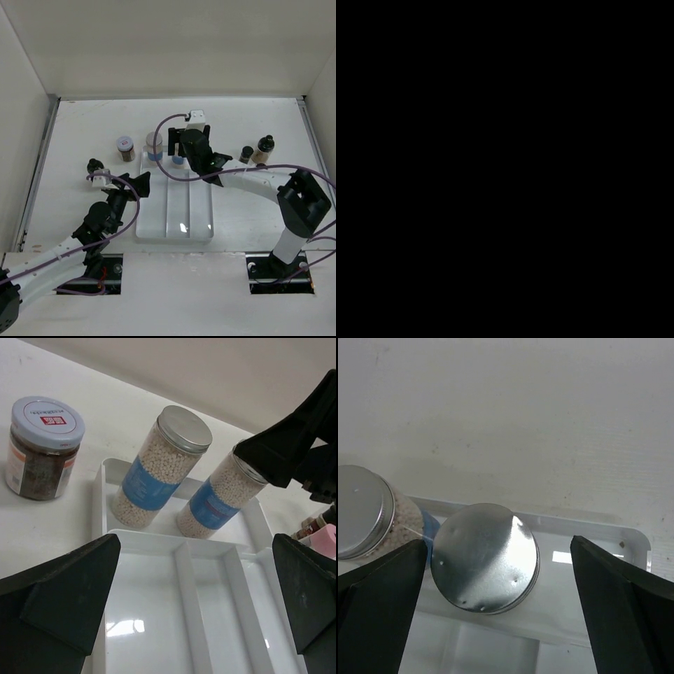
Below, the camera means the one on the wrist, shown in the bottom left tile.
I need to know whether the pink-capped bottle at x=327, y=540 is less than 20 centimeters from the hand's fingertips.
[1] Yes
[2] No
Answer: 2
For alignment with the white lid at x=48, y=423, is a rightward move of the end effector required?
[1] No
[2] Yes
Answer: 1
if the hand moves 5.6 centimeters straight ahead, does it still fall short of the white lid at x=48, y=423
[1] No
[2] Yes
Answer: 2
